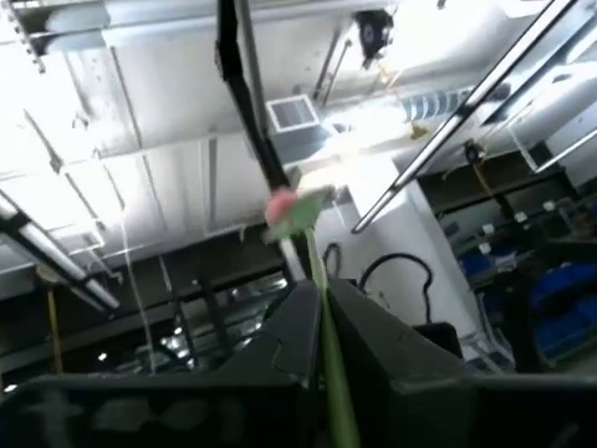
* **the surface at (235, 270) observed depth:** 498.4 cm
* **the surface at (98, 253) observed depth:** 418.0 cm
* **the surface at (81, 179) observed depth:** 312.9 cm
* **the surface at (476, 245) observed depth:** 477.9 cm
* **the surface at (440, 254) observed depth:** 443.1 cm
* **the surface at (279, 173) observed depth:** 76.8 cm
